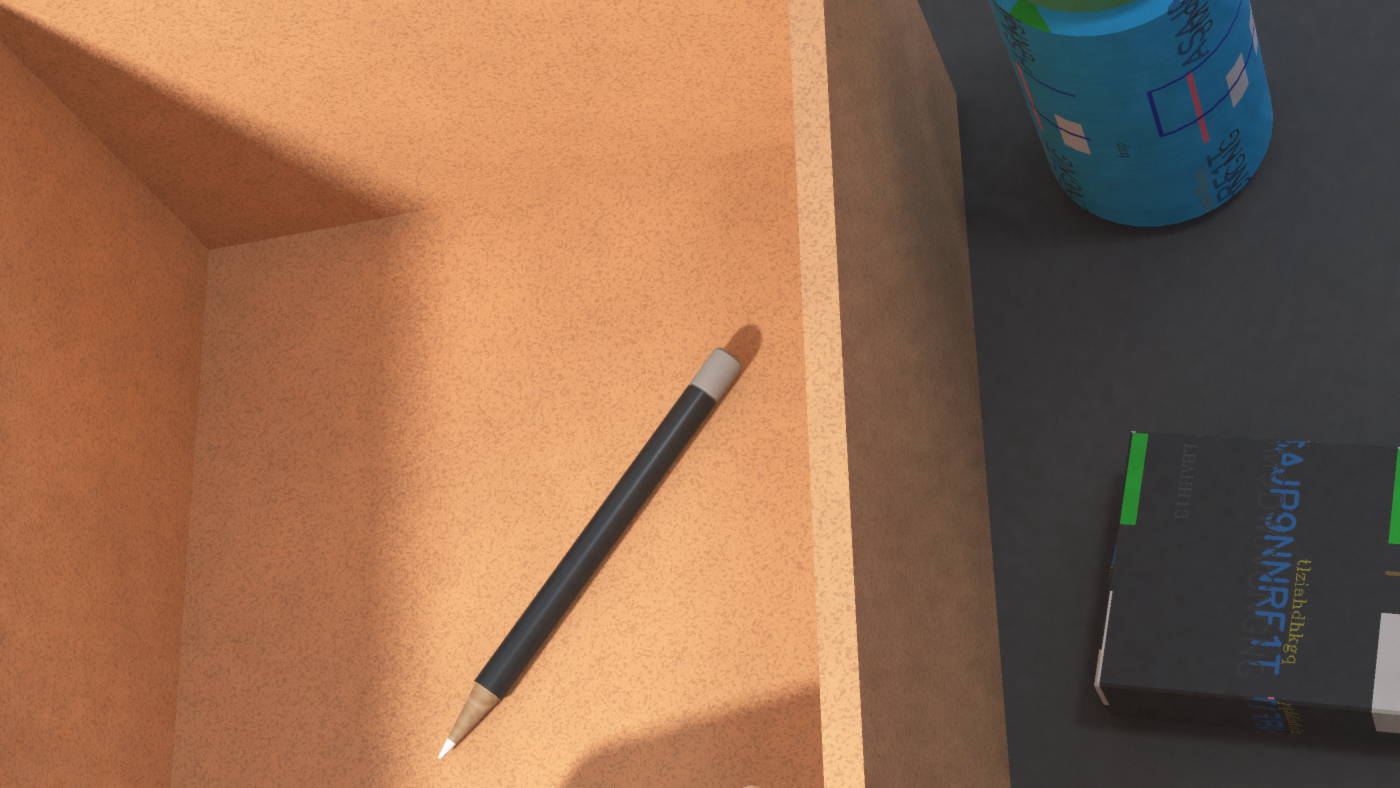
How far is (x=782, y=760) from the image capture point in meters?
0.713

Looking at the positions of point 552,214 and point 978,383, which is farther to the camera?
point 552,214

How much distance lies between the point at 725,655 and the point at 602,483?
0.070m

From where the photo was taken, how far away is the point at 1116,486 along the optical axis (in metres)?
0.720

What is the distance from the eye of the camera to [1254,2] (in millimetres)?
772

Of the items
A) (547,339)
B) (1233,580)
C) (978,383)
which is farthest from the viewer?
(547,339)

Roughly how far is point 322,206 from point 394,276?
3.3cm

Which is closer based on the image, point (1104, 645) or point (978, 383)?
point (1104, 645)

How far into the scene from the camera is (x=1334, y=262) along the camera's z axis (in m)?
0.729

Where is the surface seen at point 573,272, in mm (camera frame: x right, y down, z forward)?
(-39, -38, 802)

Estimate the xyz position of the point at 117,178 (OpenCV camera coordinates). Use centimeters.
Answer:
(-18.0, -6.7, 79.5)

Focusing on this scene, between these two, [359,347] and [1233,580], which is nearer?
[1233,580]

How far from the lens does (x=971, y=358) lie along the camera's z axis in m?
0.741

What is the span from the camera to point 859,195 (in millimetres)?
616

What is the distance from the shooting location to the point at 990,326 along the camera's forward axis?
75.3cm

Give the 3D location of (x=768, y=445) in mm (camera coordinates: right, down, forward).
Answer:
(20, 15, 756)

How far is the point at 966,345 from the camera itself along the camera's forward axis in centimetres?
73.6

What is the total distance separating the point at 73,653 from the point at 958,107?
0.308 meters

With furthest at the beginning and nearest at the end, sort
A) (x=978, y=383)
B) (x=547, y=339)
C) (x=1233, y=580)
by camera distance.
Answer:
(x=547, y=339), (x=978, y=383), (x=1233, y=580)

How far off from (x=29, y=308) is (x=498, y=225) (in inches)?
6.15

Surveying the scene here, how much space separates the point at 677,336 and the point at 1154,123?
0.165m

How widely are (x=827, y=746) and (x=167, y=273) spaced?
365 millimetres

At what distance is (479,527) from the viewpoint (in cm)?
77.4
